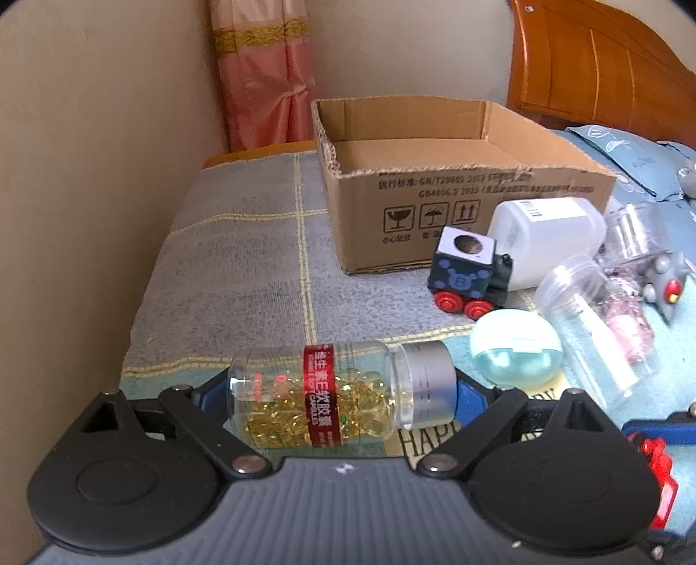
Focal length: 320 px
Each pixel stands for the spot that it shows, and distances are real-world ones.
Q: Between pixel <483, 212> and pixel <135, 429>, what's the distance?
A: 223 mm.
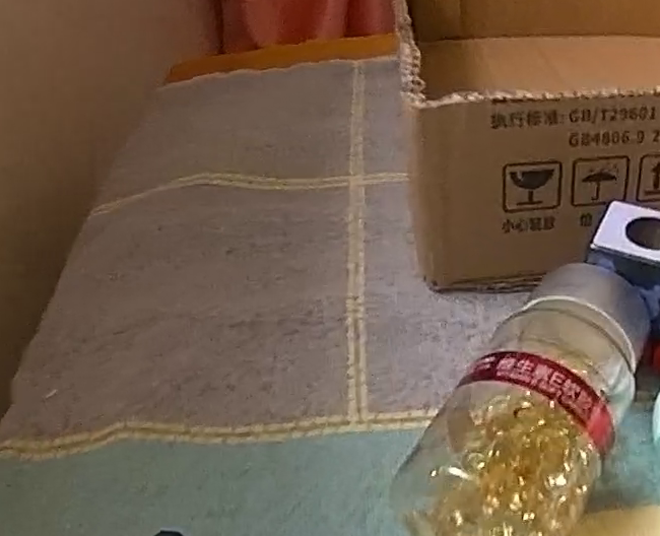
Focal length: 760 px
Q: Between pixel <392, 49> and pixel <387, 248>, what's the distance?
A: 223 mm.
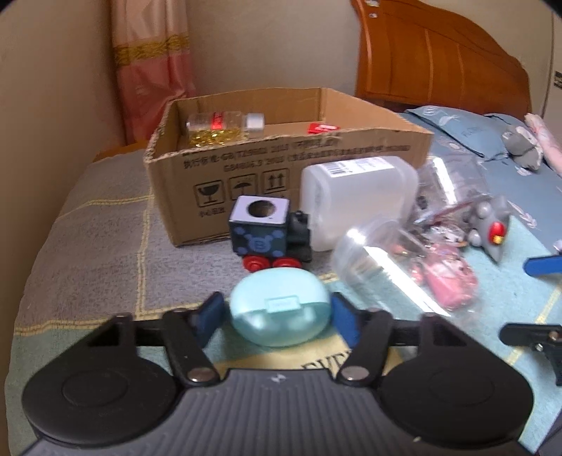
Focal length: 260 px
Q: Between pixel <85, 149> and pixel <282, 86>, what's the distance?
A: 833 mm.
